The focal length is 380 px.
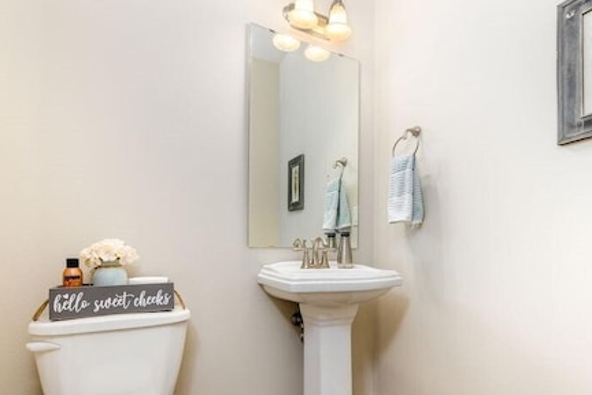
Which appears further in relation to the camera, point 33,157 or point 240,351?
point 240,351

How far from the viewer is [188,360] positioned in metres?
1.59

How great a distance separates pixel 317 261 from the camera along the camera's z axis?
5.75 feet

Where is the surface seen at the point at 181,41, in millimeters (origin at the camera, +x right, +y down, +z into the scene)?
(-469, -643, 1683)

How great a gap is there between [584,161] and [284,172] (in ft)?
3.89

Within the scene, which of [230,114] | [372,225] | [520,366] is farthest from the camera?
[372,225]

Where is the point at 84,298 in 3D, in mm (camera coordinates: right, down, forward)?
(-665, 323, 1248)

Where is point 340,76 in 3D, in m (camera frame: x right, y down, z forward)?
(0.24, -0.63, 2.04)

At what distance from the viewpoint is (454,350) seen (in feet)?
4.99

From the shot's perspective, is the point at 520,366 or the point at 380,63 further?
the point at 380,63

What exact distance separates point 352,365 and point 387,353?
20 cm

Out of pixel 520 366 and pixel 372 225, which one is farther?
pixel 372 225

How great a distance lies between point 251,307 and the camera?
68.2 inches

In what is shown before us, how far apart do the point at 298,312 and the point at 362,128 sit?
40.6 inches

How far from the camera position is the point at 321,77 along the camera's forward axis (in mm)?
1990

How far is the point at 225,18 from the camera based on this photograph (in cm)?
178

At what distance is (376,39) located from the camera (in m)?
2.16

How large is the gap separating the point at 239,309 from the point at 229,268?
19cm

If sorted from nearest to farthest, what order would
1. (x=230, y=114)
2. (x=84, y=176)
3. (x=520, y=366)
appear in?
1. (x=520, y=366)
2. (x=84, y=176)
3. (x=230, y=114)

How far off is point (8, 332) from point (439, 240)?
1.66 m

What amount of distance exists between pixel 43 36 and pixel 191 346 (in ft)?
4.21

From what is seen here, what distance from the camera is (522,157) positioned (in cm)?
132

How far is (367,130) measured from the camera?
6.91ft
